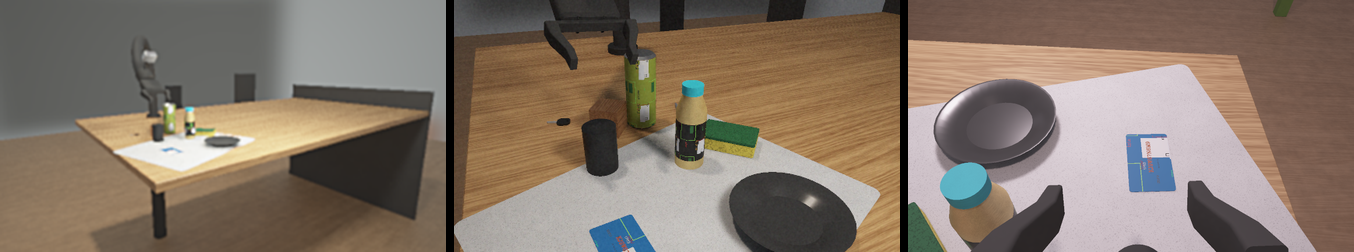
Prompt: Say which is more distant from the camera: the bottle @ (975, 203) or the plate @ (995, 121).
Response: The plate

Prompt: Say which is more distant from the camera: pixel (1301, 244) or pixel (1186, 14).
Response: Pixel (1186, 14)

Prompt: Say which is more distant from the camera: pixel (979, 204) or pixel (1146, 121).
Response: Pixel (1146, 121)

